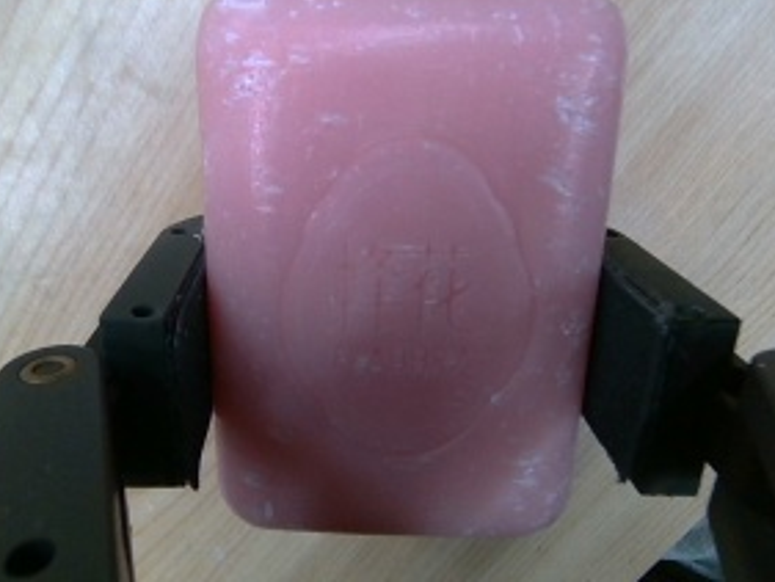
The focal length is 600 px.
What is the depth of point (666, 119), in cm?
12.3
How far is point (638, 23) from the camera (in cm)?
11.7
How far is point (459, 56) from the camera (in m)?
0.06
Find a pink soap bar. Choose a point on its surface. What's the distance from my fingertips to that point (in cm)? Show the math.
Where the fingertips would meet: at (379, 262), depth ≈ 11.2 cm
Pink soap bar: at (409, 103), depth ≈ 6.3 cm
Forward = object depth - fingertip depth = 6.3 - 11.2 = -4.9 cm
Right of the fingertips ≈ -0.1 cm
Down from the fingertips ≈ -1.8 cm
Straight-line distance = √(forward² + right² + down²) = √((-4.9)² + (-0.1)² + (-1.8)²) = 5.2 cm
